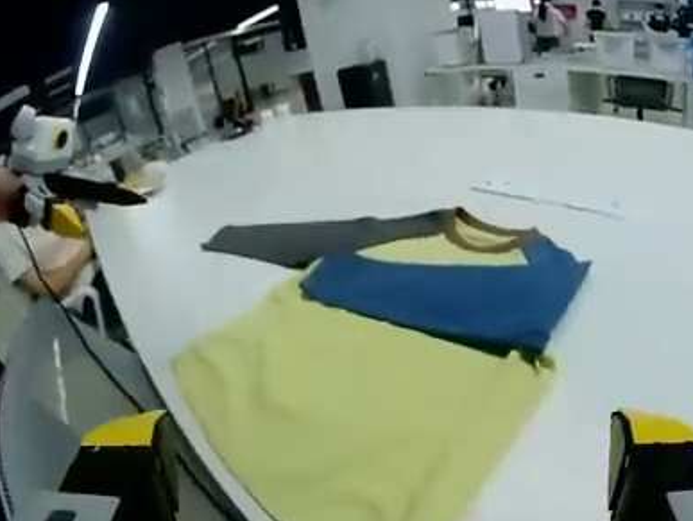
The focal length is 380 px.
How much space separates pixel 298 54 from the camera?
11.736ft

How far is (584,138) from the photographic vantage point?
0.716 metres

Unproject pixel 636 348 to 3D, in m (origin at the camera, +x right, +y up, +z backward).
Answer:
(0.263, -0.084, -0.267)

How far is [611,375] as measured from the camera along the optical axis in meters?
0.258

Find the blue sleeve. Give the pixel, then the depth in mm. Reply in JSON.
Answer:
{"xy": [450, 292], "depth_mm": 407}

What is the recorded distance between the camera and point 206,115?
5358mm

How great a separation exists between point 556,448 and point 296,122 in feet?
5.493

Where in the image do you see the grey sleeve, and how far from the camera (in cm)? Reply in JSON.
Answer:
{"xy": [299, 240], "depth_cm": 61.4}

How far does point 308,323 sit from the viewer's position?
0.429 m

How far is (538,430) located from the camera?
0.245 meters

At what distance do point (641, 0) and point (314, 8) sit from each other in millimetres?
5182

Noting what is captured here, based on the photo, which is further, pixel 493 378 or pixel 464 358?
pixel 464 358

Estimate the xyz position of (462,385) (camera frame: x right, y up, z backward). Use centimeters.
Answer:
(9.8, -10.9, -30.4)

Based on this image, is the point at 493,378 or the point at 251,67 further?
the point at 251,67

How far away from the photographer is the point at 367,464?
0.265 meters

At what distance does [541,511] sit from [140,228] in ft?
3.530

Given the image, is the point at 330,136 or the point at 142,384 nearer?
the point at 142,384

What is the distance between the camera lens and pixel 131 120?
488.7 centimetres

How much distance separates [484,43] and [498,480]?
8.852 feet
